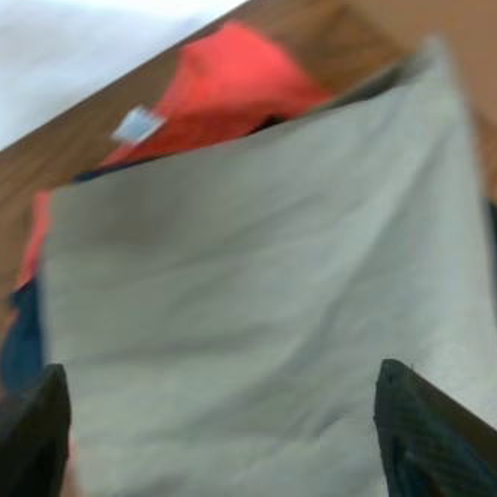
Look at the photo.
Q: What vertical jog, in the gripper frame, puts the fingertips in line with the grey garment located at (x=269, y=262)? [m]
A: It's 0.080 m down in the gripper's frame.
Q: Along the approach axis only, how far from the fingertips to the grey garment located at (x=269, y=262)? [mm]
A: 203 mm in the pointing direction.
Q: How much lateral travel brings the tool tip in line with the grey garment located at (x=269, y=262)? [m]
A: About 0.031 m to the right, I think.
